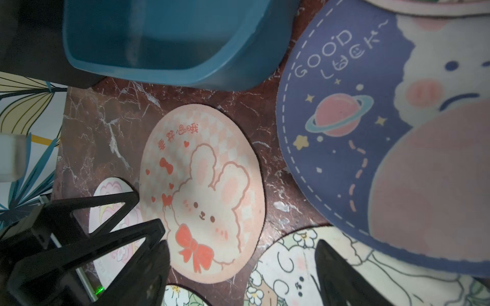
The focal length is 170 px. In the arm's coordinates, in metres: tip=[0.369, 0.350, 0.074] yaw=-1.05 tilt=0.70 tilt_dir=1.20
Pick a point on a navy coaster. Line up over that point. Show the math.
Navy coaster: at (358, 132)
Where the gripper would land: (273, 219)
Offset right in the picture ≈ 0.061 m
Offset up in the picture ≈ 0.063 m
Picture right, in the arm's axes = (cos(yaw), sin(yaw)) = (cos(-1.05), sin(-1.05)) = (0.498, -0.867)
Picture up, in the arm's axes = (-sin(yaw), cos(yaw)) = (0.867, 0.498)
Move = offset right * picture right + offset up * picture up = 0.061 * (0.498, -0.867) + 0.063 * (0.867, 0.498) = (0.085, -0.022) m
Goal = tip + move = (0.369, 0.350) + (0.085, -0.022) = (0.454, 0.328) m
Length of the move = sqrt(0.085^2 + (-0.022)^2) = 0.088 m
Already lined up (within 0.02 m)? 0.088 >= 0.02, so no
